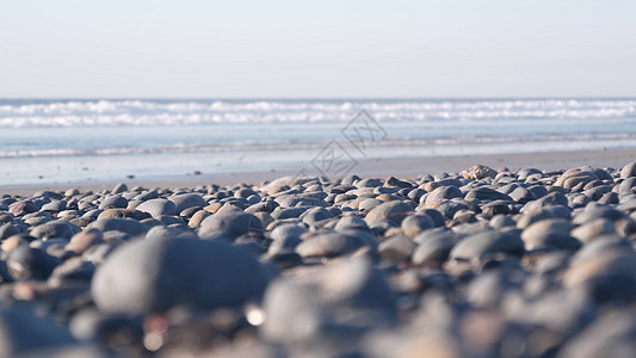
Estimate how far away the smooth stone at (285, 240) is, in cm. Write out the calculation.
Edge pixels: (270, 239), (307, 229)
Real size ≈ 20.6 cm
Size in the image = √((307 - 270)² + (239 - 229)²) = 38 px
Focal length ≈ 720 px
Depth = focal length · real size / size in the image = 720 · 20.6 / 38 = 390.3 cm
